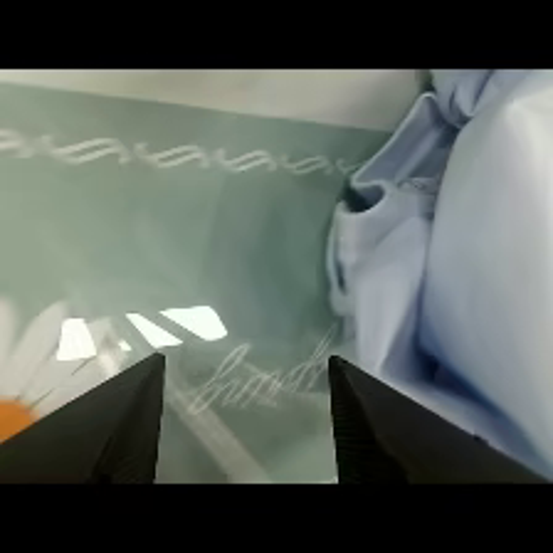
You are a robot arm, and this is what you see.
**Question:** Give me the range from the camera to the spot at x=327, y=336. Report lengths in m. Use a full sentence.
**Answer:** Measured from the camera, the spot at x=327, y=336 is 0.341 metres away.

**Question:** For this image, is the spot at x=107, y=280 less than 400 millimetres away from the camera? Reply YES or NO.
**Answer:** YES.

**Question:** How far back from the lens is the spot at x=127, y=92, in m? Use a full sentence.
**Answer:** The camera sees the spot at x=127, y=92 at a depth of 0.209 metres.

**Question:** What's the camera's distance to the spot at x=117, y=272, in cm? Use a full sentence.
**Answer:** In camera coordinates, the spot at x=117, y=272 has a depth of 23.7 centimetres.

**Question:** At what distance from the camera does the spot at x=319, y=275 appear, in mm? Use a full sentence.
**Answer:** Seen from the camera, the spot at x=319, y=275 lies at a depth of 313 millimetres.

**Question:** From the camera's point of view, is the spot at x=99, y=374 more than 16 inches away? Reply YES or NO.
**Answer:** NO.

